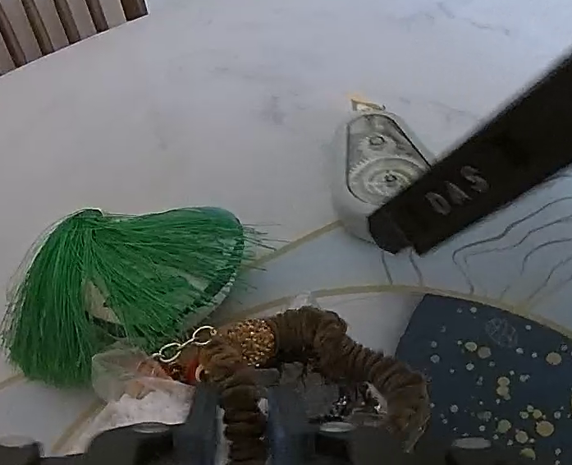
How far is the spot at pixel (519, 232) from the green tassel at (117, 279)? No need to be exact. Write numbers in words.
Seventeen centimetres.
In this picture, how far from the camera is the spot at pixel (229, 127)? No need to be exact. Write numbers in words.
Thirty-four centimetres.
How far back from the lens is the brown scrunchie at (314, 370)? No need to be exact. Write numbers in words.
Sixteen centimetres.
